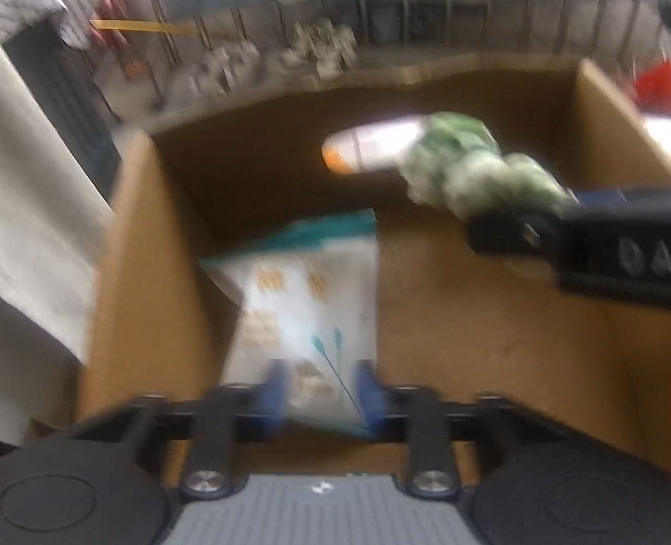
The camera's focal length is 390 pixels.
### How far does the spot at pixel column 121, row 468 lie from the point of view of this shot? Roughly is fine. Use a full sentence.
Relative to the camera, the spot at pixel column 121, row 468 sits at a depth of 6 cm.

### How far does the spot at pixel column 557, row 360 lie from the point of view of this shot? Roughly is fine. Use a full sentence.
Relative to the camera, the spot at pixel column 557, row 360 sits at a depth of 22 cm.

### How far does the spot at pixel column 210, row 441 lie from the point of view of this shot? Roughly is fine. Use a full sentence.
Relative to the camera, the spot at pixel column 210, row 441 sits at a depth of 7 cm.

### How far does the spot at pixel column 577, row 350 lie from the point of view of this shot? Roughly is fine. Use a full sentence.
Relative to the camera, the spot at pixel column 577, row 350 sits at a depth of 22 cm.

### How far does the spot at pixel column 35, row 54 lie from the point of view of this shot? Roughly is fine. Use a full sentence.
Relative to the camera, the spot at pixel column 35, row 54 sits at a depth of 61 cm.

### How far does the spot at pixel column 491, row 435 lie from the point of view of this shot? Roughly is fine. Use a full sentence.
Relative to the camera, the spot at pixel column 491, row 435 sits at a depth of 8 cm.

